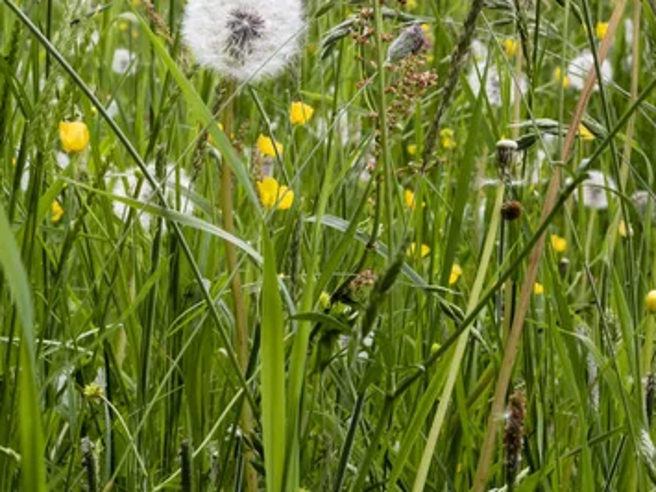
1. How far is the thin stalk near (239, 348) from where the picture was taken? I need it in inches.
roughly 31 inches
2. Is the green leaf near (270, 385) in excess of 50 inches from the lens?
nope
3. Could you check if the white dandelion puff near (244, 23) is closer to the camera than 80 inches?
yep
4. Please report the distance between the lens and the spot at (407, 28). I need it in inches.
roughly 33 inches
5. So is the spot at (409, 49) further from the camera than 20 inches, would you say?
yep
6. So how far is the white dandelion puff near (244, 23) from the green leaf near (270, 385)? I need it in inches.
roughly 8 inches
